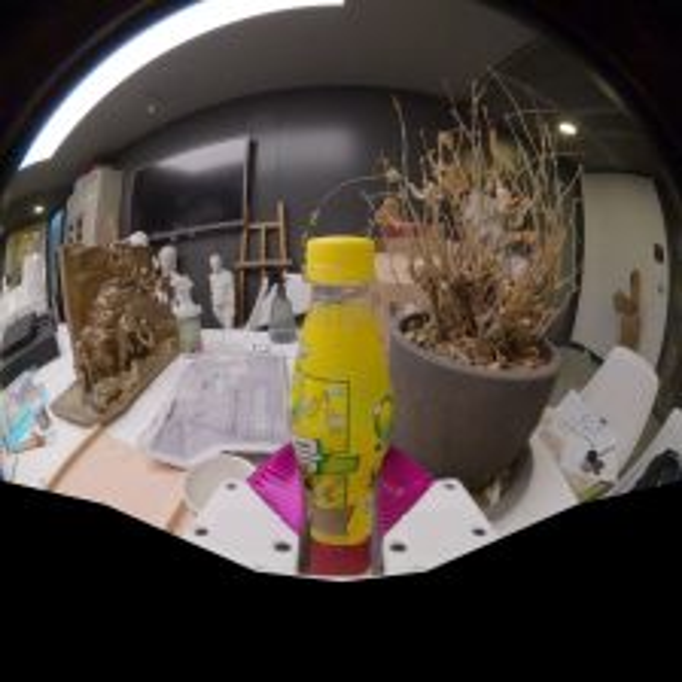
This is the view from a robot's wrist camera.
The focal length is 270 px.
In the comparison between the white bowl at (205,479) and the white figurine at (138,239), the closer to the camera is the white bowl.
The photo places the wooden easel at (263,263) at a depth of 216.9 centimeters.
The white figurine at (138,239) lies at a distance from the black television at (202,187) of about 83.5 centimeters.
